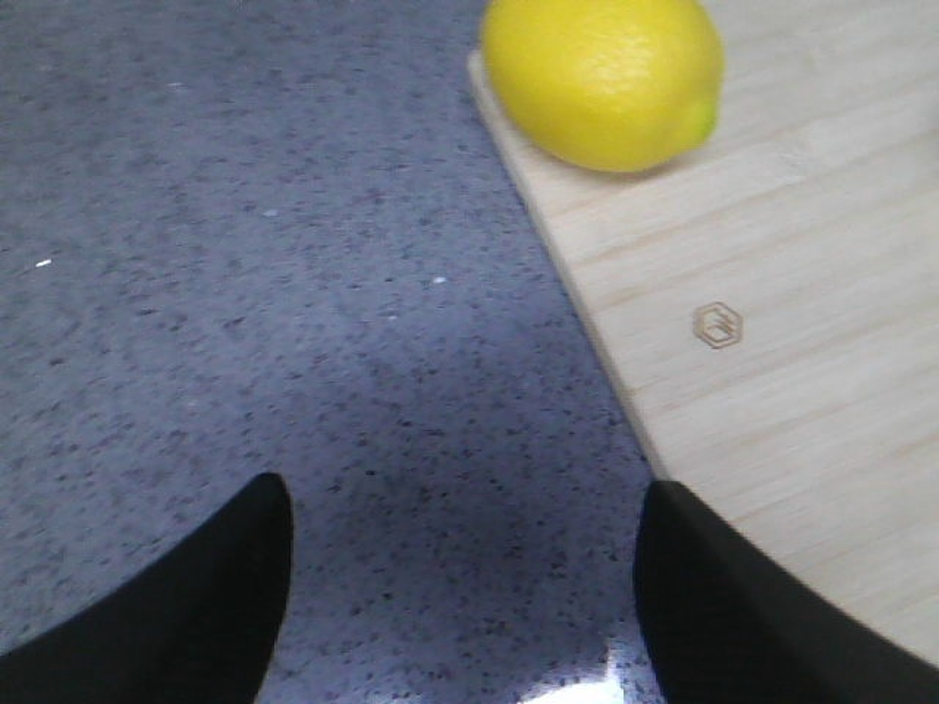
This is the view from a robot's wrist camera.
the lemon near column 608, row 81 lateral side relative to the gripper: right
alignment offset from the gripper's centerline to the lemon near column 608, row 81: right 4 cm, up 6 cm
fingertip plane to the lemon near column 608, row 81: 14 cm
